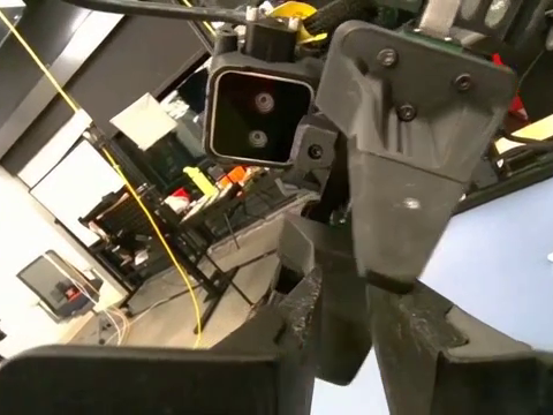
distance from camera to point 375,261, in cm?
Approximately 8.4 cm.
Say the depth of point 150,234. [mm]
Maybe 2363 mm.
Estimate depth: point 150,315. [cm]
It's about 350.7 cm away.
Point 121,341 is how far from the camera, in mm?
I'd say 3413 mm.
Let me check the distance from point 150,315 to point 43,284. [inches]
Estimated: 40.2 in.
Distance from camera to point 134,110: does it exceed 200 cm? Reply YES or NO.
YES
